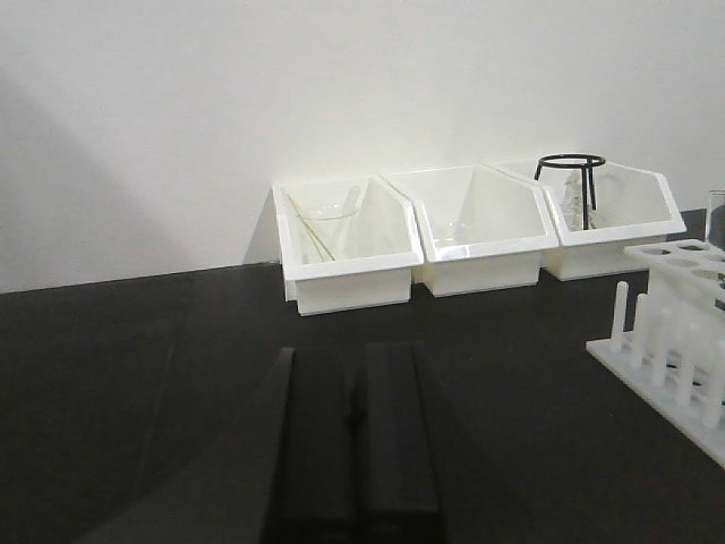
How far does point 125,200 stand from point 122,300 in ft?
0.468

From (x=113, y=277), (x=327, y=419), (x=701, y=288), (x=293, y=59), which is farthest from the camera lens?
(x=113, y=277)

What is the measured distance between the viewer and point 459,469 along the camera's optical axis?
78mm

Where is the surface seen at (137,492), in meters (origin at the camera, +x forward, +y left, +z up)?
(0.384, 0.144, -0.166)

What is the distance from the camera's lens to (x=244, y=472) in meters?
0.075

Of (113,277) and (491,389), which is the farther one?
(113,277)

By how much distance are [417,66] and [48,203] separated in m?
0.531

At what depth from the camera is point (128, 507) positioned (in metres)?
0.371

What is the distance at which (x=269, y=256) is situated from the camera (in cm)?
82.5

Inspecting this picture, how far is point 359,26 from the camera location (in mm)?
747

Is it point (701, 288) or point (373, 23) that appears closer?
point (701, 288)

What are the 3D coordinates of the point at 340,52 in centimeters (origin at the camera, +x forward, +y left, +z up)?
(75.3, 1.2, 26.4)

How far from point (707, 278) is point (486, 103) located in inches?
17.76

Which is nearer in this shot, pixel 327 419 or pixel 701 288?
pixel 327 419

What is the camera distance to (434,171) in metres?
0.824

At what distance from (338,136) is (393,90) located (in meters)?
0.100

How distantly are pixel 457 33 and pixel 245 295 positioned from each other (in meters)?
0.457

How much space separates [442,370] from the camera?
504mm

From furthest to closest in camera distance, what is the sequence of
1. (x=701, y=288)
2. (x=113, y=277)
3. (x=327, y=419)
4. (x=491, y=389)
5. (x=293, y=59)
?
(x=113, y=277)
(x=293, y=59)
(x=491, y=389)
(x=701, y=288)
(x=327, y=419)

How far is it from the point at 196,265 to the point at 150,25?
32.3 cm

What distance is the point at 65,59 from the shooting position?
69.9 cm

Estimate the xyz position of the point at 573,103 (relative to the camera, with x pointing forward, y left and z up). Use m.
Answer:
(0.835, -0.333, 0.216)

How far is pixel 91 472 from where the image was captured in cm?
40.7
